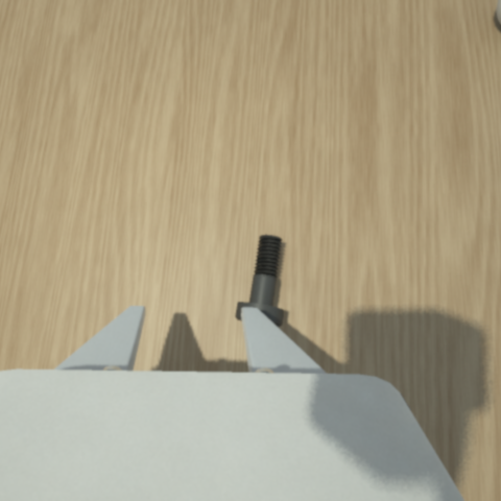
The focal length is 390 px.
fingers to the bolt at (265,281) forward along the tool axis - 2.1cm.
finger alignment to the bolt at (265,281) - 2.8cm to the right, 0.0cm up.
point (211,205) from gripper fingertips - 6.3cm.
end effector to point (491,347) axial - 0.5cm.
